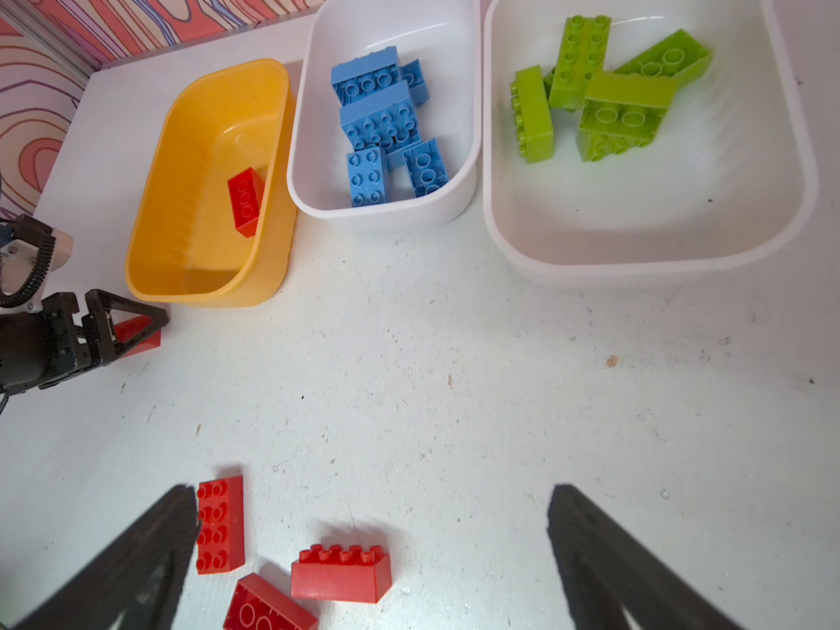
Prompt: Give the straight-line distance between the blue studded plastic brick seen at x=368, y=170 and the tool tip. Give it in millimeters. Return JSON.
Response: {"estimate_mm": 278}

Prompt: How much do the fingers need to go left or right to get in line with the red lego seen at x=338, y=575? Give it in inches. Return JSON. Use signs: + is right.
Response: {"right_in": -0.7}

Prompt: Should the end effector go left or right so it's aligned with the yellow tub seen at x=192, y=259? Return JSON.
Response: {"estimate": "left"}

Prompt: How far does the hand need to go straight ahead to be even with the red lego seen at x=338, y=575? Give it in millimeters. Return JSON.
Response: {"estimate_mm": 84}

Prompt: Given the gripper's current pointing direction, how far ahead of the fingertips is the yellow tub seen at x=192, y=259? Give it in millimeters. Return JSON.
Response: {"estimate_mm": 342}

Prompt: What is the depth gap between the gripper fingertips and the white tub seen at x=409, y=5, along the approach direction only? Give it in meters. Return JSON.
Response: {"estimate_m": 0.402}

